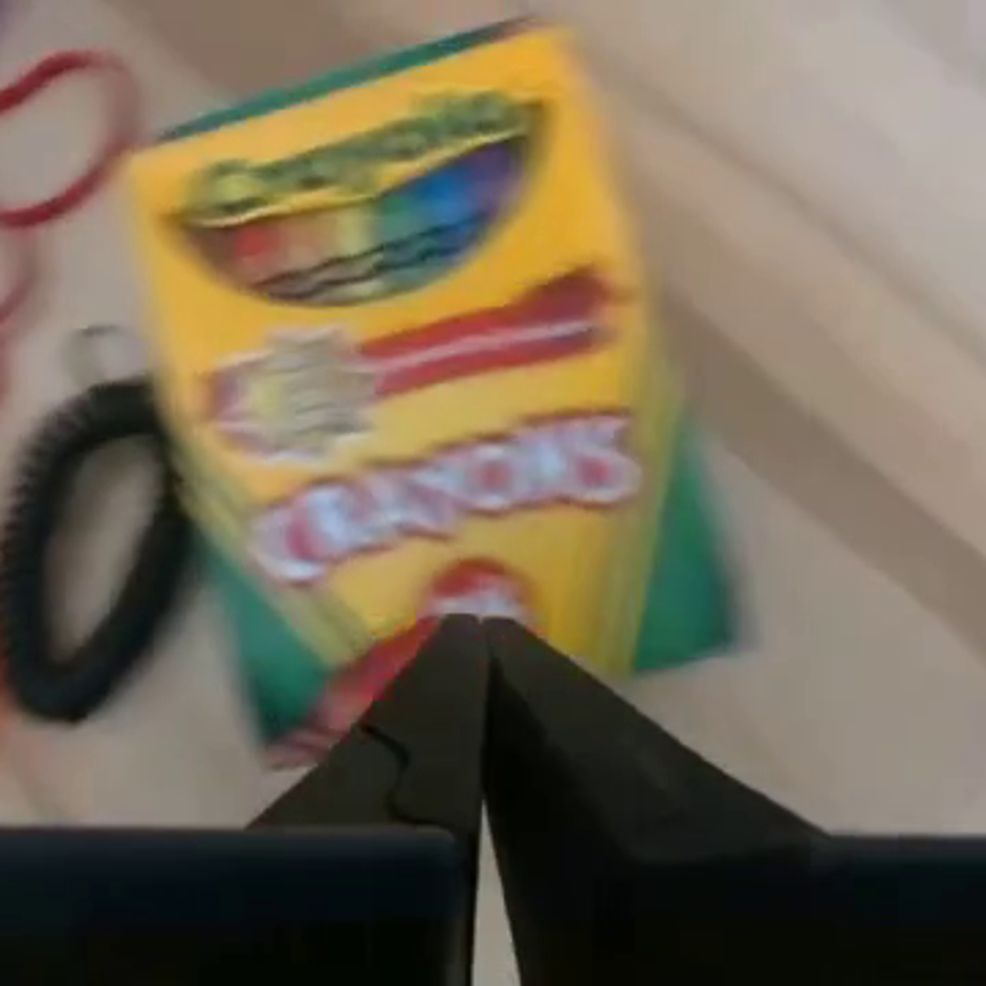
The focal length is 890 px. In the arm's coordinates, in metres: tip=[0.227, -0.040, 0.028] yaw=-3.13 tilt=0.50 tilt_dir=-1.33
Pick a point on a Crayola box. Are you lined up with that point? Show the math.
Crayola box: at (436, 450)
Going straight down, the gripper lands at: (501, 640)
Offset right in the picture ≈ -0.008 m
Offset up in the picture ≈ 0.027 m
Picture right, in the arm's axes = (cos(yaw), sin(yaw)) = (cos(-3.13), sin(-3.13)) = (-1.000, -0.012)
Picture up, in the arm's axes = (-sin(yaw), cos(yaw)) = (0.012, -1.000)
Move = offset right × picture right + offset up × picture up = -0.008 × (-1.000, -0.012) + 0.027 × (0.012, -1.000) = (0.008, -0.027) m
Target = tip + move = (0.227, -0.040) + (0.008, -0.027) = (0.235, -0.067) m
Length of the move = √(0.008² + (-0.027)²) = 0.028 m
Lined up (within 0.02 m)? 0.028 ≥ 0.02, so no
